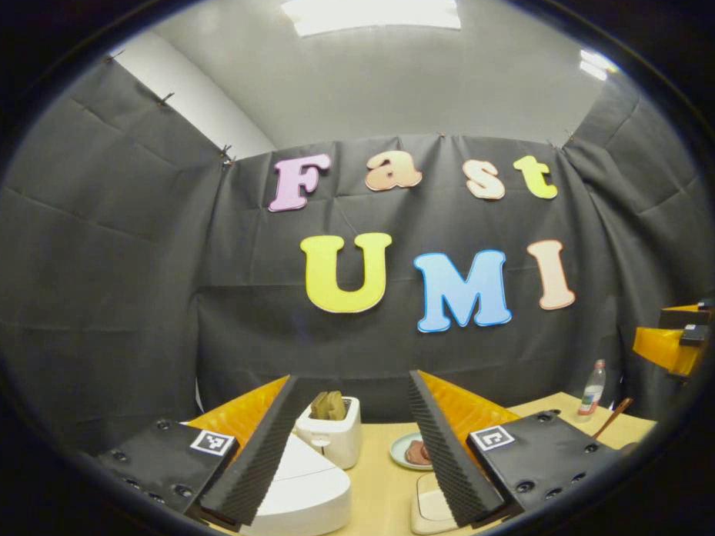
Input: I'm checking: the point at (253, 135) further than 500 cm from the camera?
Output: No
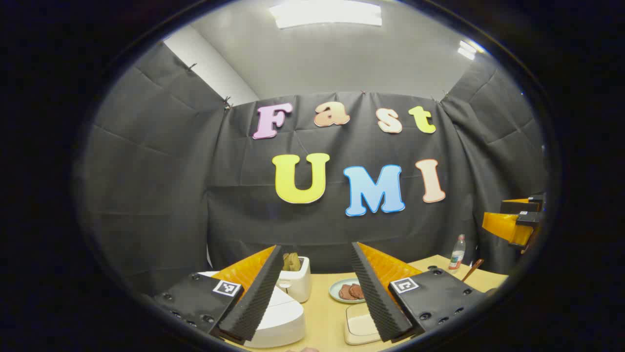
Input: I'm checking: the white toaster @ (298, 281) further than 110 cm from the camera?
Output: No
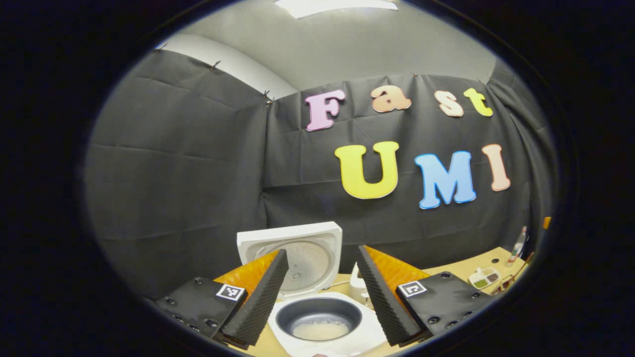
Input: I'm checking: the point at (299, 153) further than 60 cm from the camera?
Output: Yes
